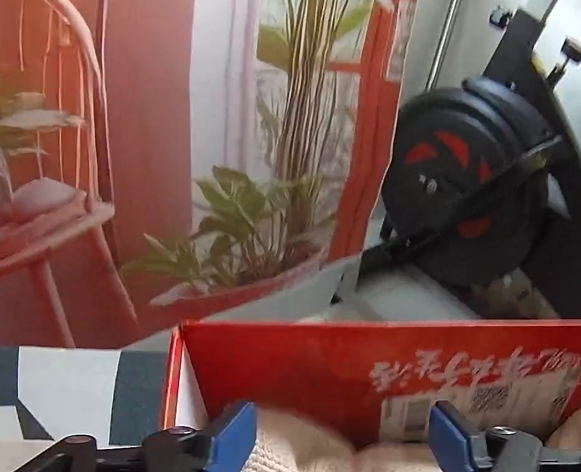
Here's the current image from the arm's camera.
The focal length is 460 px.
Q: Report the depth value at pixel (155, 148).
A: 0.594 metres, roughly.
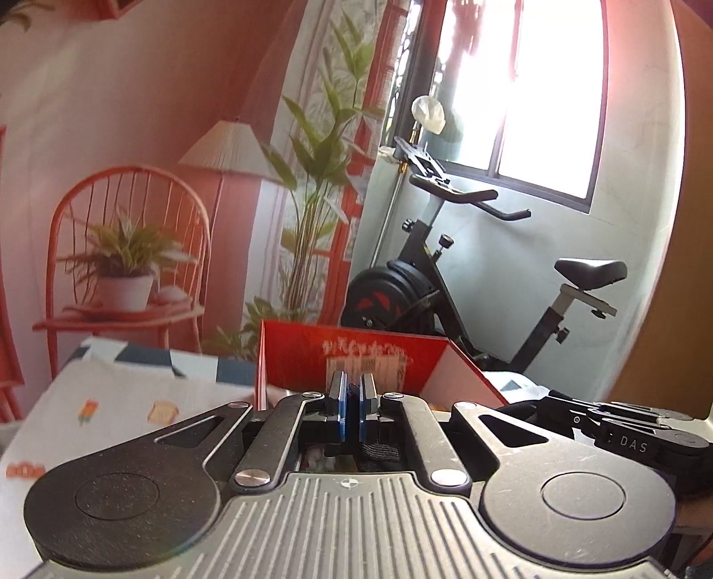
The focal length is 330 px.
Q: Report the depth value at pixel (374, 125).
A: 0.956 metres, roughly.
